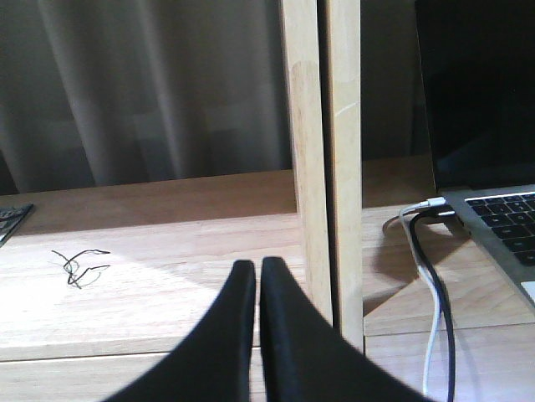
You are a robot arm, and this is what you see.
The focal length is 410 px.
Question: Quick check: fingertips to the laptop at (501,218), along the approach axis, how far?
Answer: 25.5cm in the pointing direction.

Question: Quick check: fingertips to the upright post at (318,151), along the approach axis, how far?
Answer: 14.8cm in the pointing direction.

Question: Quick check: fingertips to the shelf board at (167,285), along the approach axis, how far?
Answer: 22.5cm in the pointing direction.

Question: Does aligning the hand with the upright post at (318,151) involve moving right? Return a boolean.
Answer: true

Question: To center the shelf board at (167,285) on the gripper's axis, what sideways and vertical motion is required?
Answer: Move 8.1cm left and 15.8cm down.

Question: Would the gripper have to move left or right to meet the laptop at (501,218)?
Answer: The answer is right.

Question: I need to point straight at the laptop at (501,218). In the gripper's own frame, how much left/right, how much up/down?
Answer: Move 23.8cm right and 10.6cm down.

